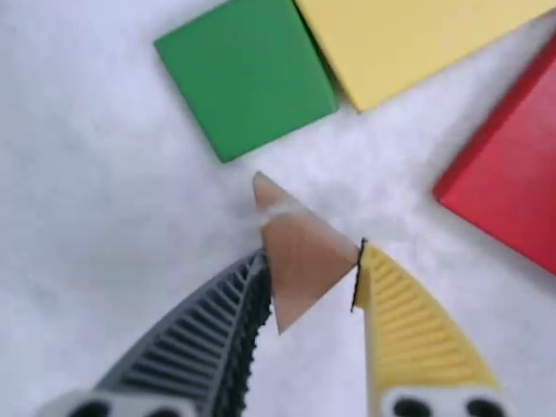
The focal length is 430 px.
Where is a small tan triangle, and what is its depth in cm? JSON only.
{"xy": [311, 256], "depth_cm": 11.5}
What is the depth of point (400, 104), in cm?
12.1
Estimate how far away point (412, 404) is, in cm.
7.7
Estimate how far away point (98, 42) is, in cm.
11.7
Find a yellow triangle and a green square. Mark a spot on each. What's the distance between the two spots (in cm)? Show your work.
Yellow triangle: pixel (392, 19), depth ≈ 10.6 cm
Green square: pixel (243, 62), depth ≈ 10.9 cm
Gap in the image plane ≈ 3.8 cm
Depth gap = 10.9 - 10.6 = 0.3 cm
Straight-line distance = √(gap in the image plane² + depth gap²) = √(3.8² + 0.3²) = 3.8 cm
